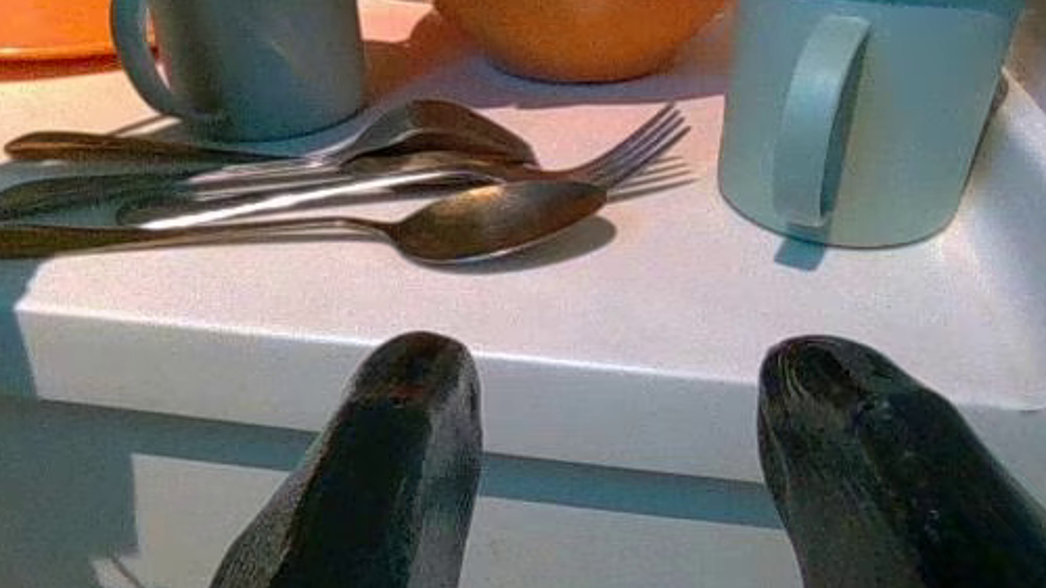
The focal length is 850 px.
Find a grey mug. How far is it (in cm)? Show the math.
Location: (249, 7)
Opposite edges: (109, 24), (355, 4)
Span in pixels = sqrt((355 - 109)^2 + (24 - 4)^2) = 247 px
Actual span ≈ 8.6 cm
Depth = focal length * actual span / span in pixels = 850 * 8.6 / 247 = 29.6 cm
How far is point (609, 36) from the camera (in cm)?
32.8
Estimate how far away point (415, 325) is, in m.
0.225
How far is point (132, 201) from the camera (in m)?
0.278
